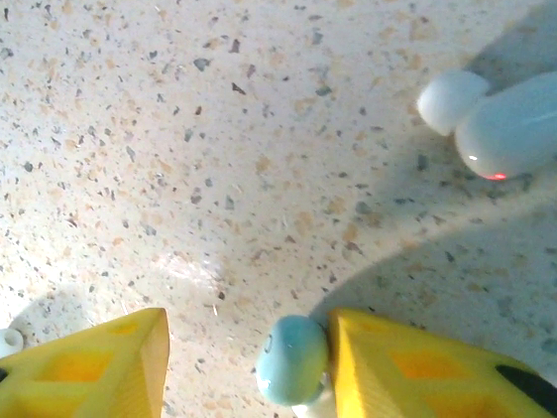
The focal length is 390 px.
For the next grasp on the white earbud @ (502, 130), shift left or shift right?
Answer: Right.
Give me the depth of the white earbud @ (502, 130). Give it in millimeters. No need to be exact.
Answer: 65 mm.
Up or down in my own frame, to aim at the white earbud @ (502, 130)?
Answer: Up.
